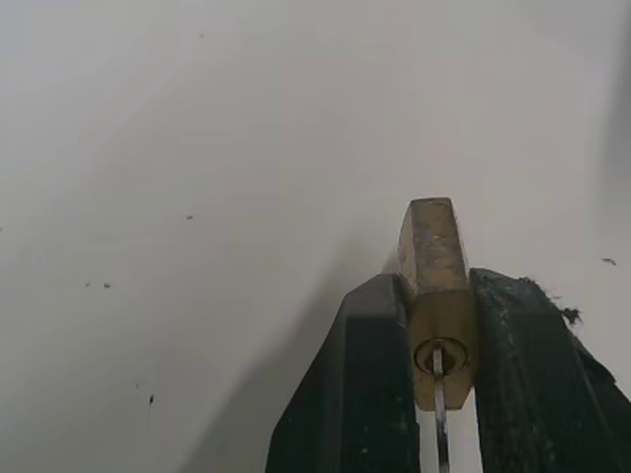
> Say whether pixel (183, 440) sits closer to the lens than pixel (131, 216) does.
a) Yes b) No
a) Yes
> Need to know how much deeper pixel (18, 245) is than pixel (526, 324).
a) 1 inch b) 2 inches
b) 2 inches
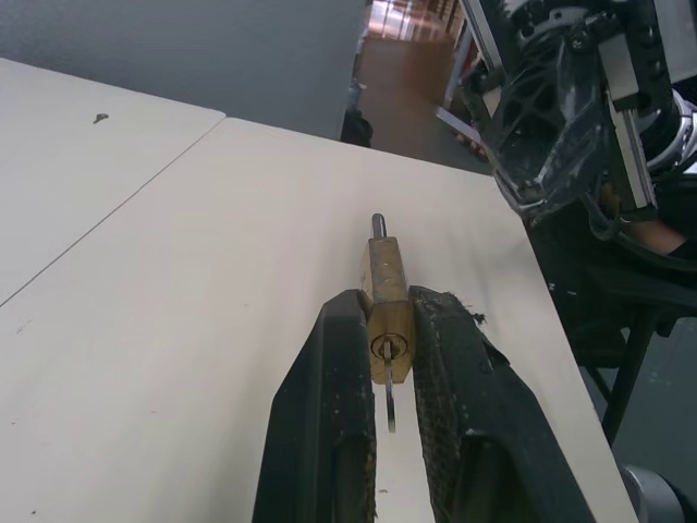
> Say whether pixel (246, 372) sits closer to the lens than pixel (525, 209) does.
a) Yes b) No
b) No
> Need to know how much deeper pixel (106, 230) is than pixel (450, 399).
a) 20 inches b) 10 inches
b) 10 inches
